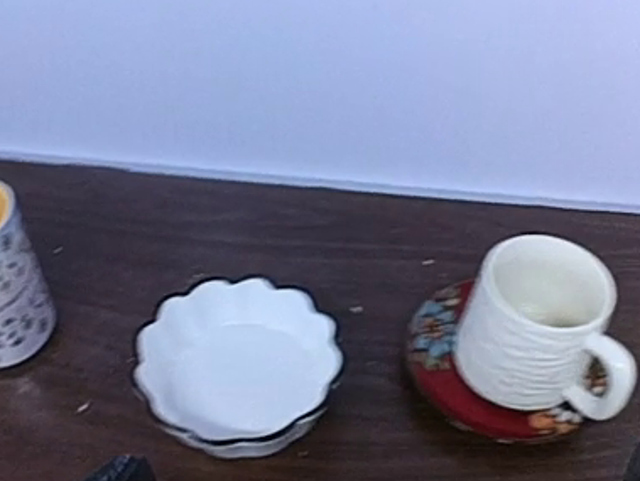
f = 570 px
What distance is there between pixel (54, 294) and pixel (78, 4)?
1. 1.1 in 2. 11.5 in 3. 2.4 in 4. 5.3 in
2

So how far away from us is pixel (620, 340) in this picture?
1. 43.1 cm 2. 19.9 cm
1

